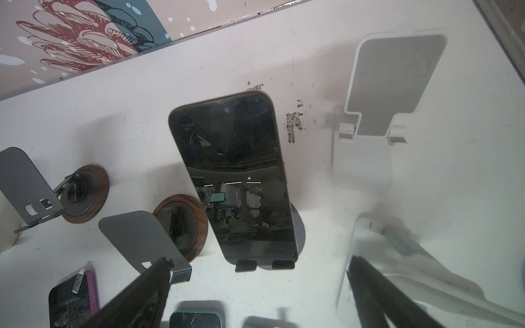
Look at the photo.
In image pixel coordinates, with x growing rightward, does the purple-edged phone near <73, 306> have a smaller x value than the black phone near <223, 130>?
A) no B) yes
B)
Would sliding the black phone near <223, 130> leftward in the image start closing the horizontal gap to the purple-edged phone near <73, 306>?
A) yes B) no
A)
